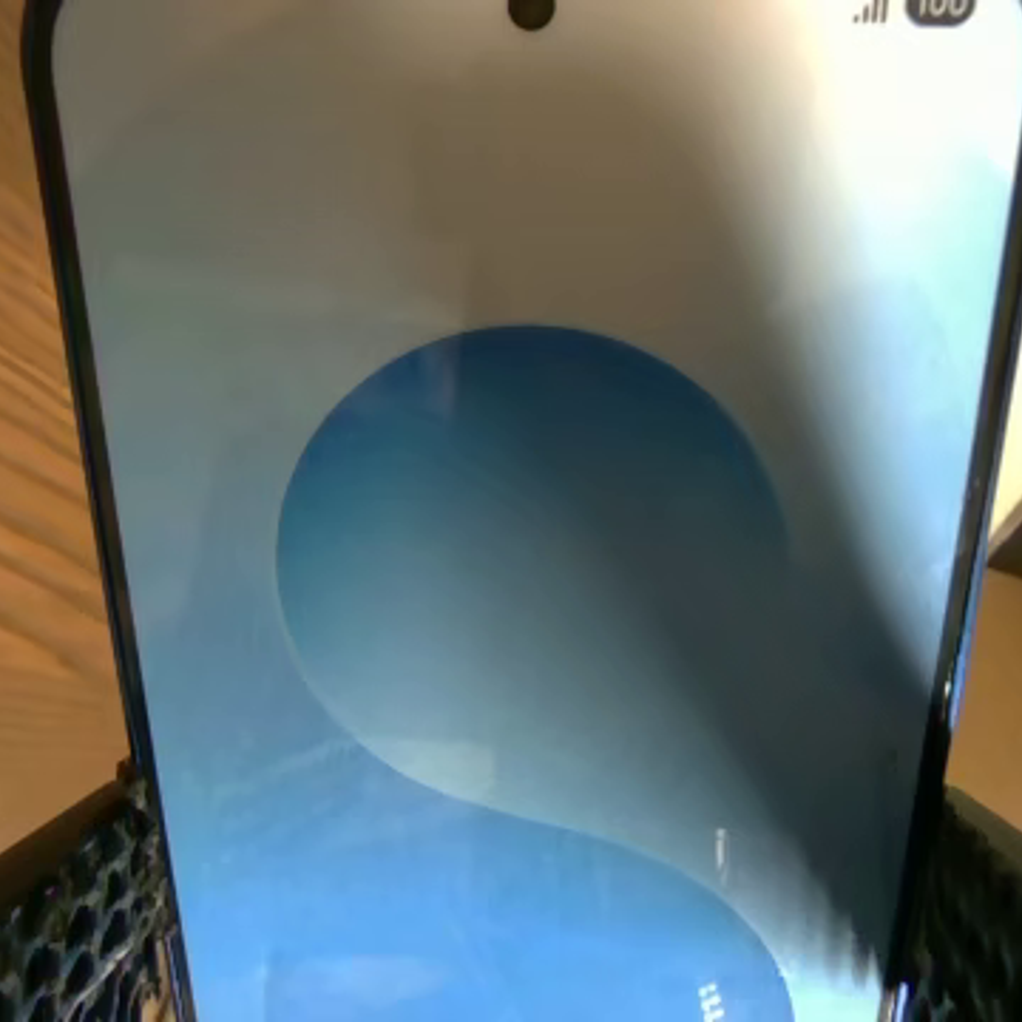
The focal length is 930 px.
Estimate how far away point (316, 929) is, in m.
0.09
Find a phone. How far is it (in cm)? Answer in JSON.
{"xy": [543, 273], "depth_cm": 7.4}
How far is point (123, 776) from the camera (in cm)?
9.0
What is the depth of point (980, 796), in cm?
88.0
